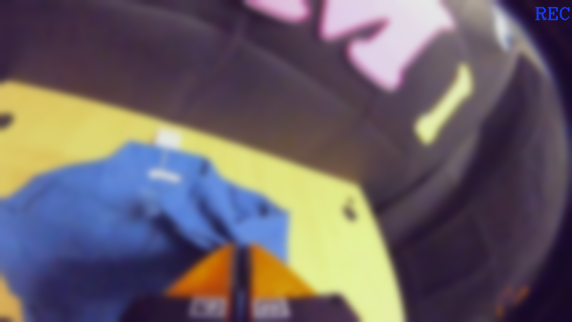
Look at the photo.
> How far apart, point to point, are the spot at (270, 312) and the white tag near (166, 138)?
about 40.1 cm
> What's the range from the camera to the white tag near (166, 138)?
about 37.5 cm
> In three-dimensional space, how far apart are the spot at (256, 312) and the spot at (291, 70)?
about 39.1 cm
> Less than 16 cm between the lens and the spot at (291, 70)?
no
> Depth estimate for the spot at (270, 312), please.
about 6.2 cm
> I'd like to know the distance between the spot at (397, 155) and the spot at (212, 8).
about 58.3 cm
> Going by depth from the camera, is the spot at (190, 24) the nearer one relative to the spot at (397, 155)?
yes
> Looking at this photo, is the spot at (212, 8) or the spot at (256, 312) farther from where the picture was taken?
the spot at (212, 8)
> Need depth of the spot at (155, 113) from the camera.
about 38.0 cm
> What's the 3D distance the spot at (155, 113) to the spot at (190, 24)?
about 22.0 cm
